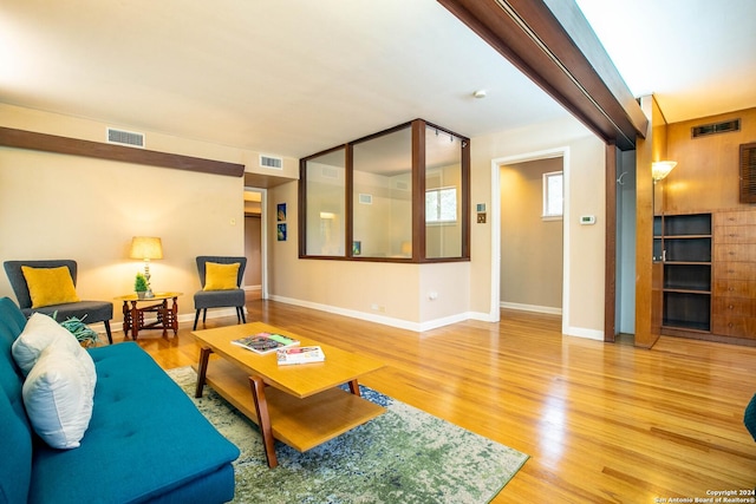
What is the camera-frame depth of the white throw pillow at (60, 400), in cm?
115.4
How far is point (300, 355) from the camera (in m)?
2.090
